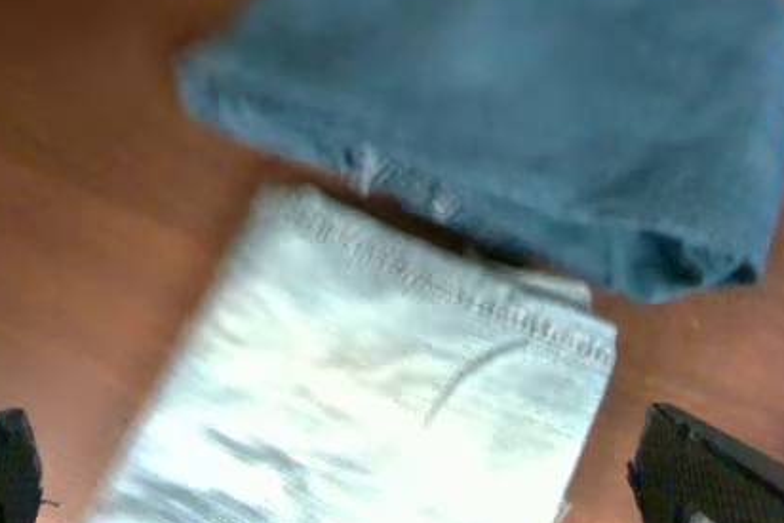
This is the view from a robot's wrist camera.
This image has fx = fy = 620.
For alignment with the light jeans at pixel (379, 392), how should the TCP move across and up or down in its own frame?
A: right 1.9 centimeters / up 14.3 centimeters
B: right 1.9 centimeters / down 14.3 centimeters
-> B
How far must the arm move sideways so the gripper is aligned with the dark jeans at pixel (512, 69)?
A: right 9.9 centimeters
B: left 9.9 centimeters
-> A
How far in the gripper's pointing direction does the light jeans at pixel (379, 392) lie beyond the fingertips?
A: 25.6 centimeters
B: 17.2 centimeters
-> B
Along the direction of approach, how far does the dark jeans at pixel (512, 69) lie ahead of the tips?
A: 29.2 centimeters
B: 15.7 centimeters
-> A
